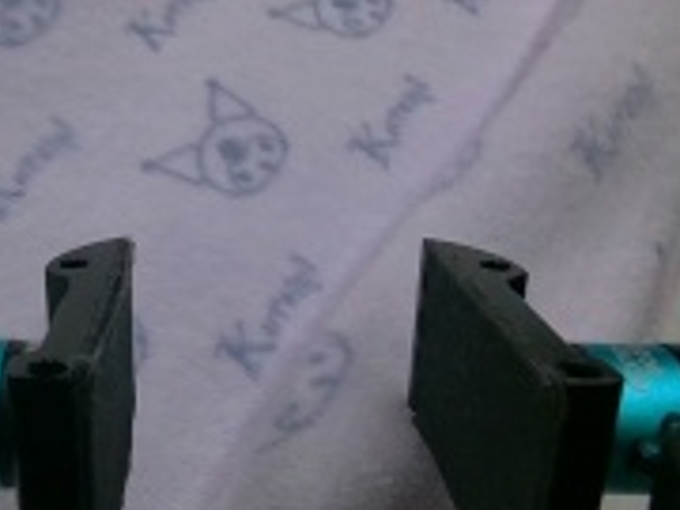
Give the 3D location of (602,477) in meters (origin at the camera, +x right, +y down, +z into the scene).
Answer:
(0.023, 0.020, 0.078)

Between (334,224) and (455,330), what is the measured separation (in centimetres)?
8.5

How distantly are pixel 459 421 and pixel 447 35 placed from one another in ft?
0.484

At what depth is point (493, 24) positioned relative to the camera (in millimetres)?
227

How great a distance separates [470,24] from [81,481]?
18.3 centimetres

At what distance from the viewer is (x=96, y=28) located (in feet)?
0.655

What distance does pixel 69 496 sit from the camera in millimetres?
72

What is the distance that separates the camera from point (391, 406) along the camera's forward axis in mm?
140

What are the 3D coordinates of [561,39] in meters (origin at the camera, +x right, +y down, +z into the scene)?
(0.055, -0.055, 0.223)

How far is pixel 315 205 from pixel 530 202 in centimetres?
4.6

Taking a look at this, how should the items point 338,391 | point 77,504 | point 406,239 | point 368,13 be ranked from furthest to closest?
point 368,13
point 406,239
point 338,391
point 77,504

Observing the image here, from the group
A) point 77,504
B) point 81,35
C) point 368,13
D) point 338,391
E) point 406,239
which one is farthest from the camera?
point 368,13

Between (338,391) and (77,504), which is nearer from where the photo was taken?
(77,504)

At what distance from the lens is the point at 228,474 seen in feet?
0.448

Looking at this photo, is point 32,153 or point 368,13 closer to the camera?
point 32,153

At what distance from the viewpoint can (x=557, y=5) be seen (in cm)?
23.2

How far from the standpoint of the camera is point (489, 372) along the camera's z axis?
0.090 m

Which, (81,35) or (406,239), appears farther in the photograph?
(81,35)

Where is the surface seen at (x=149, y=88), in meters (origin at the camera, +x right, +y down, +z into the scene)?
(-0.046, -0.040, 0.194)

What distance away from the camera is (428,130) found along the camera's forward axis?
20.0 cm

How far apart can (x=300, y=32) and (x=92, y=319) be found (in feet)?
0.491

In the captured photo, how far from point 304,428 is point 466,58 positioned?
119 mm

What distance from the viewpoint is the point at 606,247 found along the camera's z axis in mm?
185
